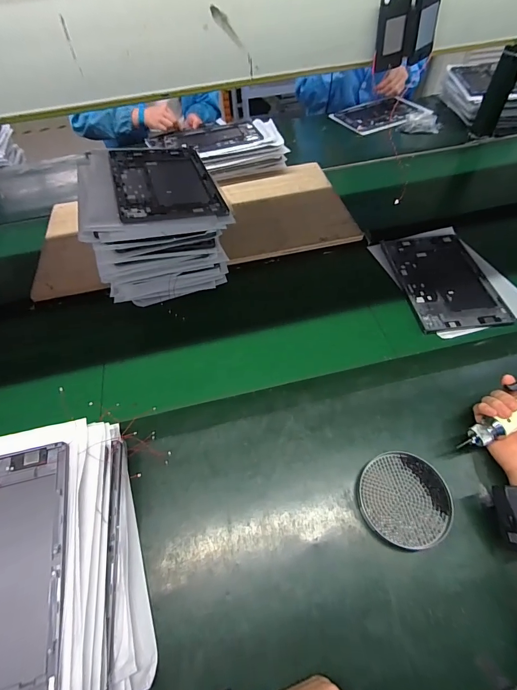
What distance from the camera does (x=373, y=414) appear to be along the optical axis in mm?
506

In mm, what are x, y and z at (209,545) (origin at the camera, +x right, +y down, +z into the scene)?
(-62, 256, 422)

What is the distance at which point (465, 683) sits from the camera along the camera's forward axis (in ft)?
1.13

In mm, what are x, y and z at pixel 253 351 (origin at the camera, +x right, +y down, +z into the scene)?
(-10, 12, 633)

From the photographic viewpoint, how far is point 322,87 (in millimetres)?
1177

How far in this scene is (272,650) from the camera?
0.37m

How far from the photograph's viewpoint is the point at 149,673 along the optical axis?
356 millimetres

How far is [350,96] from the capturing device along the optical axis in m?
1.21

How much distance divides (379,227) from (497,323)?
436 mm

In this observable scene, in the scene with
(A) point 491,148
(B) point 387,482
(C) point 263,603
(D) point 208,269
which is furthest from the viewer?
(A) point 491,148

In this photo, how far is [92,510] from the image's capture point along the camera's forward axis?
38.2 cm

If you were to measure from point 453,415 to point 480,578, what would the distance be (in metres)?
0.21

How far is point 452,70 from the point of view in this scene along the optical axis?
104.4 cm

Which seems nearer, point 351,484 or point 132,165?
point 351,484

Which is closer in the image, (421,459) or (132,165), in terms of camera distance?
(421,459)

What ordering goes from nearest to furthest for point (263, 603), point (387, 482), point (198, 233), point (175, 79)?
point (175, 79) → point (263, 603) → point (387, 482) → point (198, 233)

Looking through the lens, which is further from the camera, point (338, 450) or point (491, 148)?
point (491, 148)

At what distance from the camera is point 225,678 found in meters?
0.36

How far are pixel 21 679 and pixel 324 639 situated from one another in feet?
0.96

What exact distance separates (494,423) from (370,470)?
174 mm

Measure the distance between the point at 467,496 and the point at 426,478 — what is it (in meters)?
0.06

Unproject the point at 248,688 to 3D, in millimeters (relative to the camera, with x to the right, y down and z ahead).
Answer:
(-11, 363, 351)

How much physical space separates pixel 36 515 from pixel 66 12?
1.412ft
